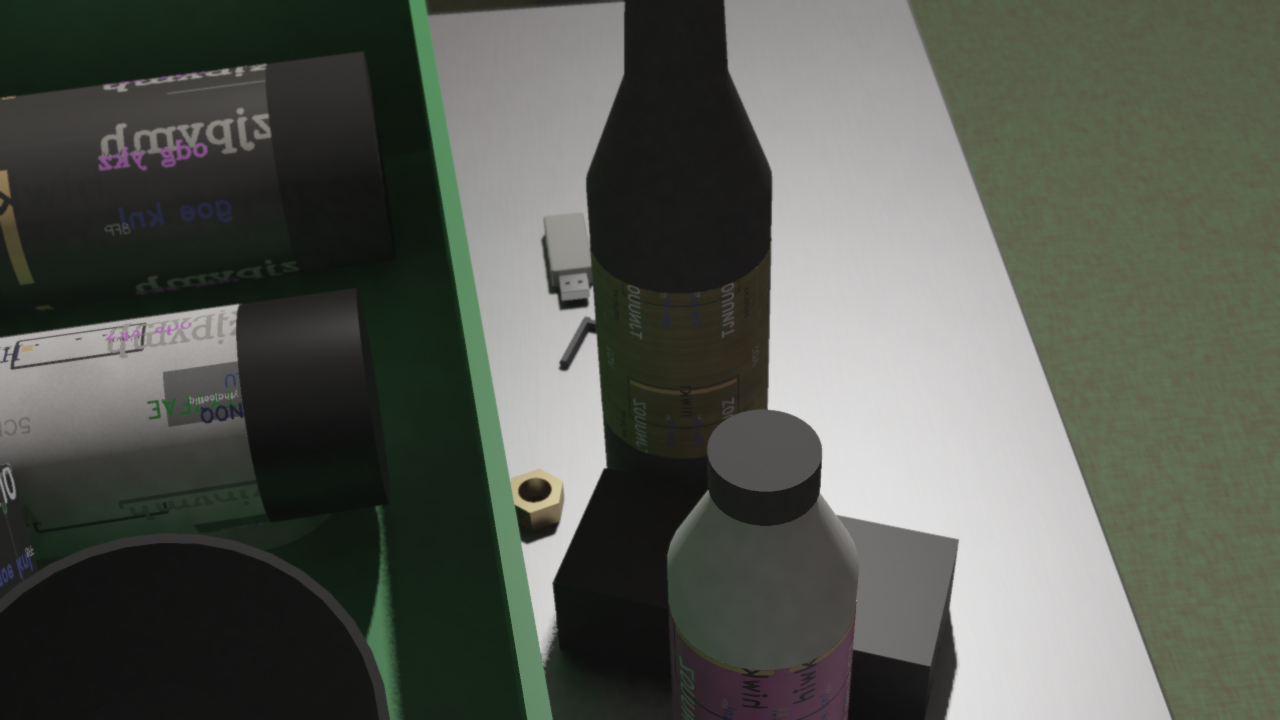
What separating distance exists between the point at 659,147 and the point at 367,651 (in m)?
0.171

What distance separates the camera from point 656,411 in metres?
0.569

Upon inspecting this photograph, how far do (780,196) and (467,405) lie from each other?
0.187m

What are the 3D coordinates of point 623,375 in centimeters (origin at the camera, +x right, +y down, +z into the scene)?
(-0.6, 0.5, 56.6)

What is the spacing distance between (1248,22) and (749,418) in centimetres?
183.4

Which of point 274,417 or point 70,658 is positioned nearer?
point 70,658

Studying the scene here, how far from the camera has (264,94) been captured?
2.198 ft

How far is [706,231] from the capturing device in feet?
1.693

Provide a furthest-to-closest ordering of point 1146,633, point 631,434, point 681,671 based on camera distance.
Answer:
point 1146,633, point 631,434, point 681,671

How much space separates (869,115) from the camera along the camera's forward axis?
801mm

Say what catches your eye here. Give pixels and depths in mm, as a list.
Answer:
- nut (538, 488): 623 mm

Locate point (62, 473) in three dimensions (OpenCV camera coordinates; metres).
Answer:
(-0.184, 0.036, 0.534)

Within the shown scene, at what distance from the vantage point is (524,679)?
41.6cm

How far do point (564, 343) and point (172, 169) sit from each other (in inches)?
6.68

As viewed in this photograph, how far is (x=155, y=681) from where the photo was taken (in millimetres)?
499

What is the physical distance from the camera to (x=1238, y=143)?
1.888m

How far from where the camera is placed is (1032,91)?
6.496ft

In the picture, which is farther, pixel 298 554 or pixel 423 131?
pixel 423 131
